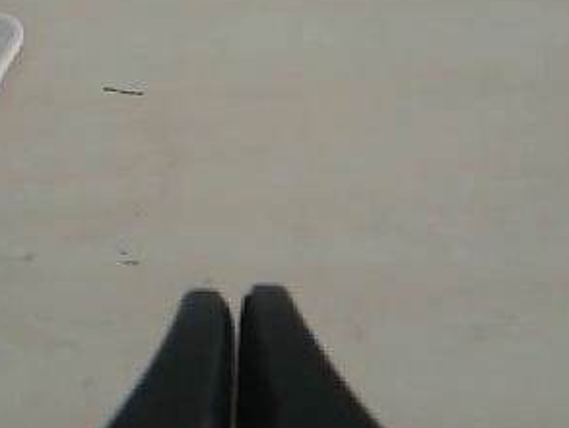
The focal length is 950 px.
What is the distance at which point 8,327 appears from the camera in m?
0.36

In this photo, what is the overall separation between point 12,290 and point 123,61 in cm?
16.4

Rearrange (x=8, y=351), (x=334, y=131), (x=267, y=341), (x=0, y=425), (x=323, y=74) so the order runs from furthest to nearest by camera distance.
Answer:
1. (x=323, y=74)
2. (x=334, y=131)
3. (x=8, y=351)
4. (x=0, y=425)
5. (x=267, y=341)

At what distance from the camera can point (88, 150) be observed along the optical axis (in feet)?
1.45

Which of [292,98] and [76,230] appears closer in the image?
[76,230]

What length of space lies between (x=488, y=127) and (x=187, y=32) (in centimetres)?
17.8

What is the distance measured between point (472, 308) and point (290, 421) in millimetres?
272

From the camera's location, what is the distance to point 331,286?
1.201ft

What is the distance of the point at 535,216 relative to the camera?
38.6 centimetres

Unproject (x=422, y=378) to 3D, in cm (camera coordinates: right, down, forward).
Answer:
(4.6, 5.4, 33.2)

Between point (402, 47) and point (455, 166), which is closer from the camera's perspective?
point (455, 166)

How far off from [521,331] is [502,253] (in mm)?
38

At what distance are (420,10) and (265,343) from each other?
17.05 inches

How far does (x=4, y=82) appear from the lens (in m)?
0.49

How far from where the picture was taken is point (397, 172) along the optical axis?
413mm

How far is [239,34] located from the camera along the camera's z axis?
0.51 meters

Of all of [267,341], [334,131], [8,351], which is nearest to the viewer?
[267,341]

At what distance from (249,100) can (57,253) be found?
4.96 inches

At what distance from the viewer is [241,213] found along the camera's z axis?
400 millimetres

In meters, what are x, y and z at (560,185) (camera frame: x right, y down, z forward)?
(0.112, -0.012, 0.399)

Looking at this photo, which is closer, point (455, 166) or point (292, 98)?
point (455, 166)

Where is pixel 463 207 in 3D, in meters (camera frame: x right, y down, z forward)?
(0.072, -0.003, 0.393)

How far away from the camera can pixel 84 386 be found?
340 mm
